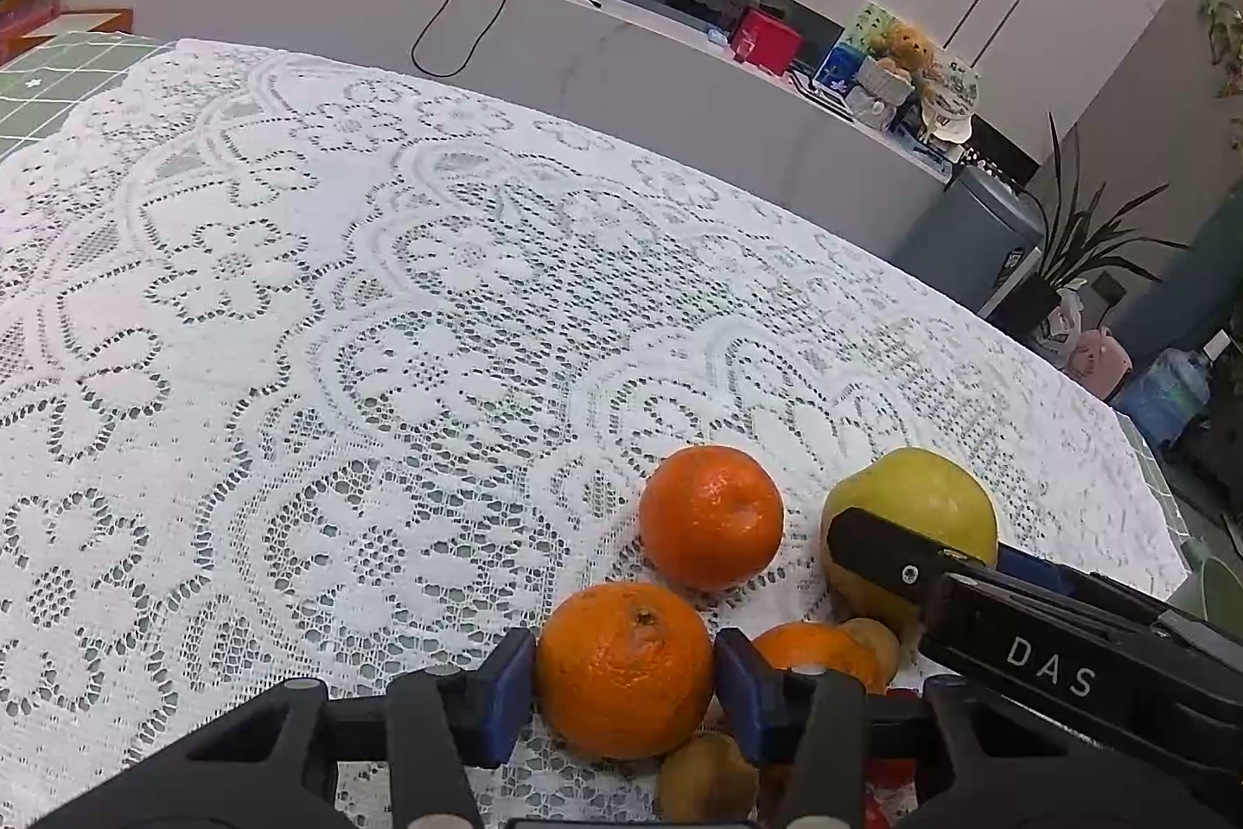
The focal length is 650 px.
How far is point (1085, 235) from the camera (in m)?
1.460
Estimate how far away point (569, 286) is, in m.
0.273
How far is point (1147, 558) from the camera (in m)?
0.392
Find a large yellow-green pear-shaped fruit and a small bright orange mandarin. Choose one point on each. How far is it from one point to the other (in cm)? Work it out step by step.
Large yellow-green pear-shaped fruit: pixel (914, 488), depth ≈ 19.2 cm
Small bright orange mandarin: pixel (707, 508), depth ≈ 18.1 cm
Offset in the image plane ≈ 6.9 cm
Depth offset = 19.2 - 18.1 = 1.1 cm
Straight-line distance = √(offset in the image plane² + depth offset²) = √(6.9² + 1.1²) = 7.0 cm
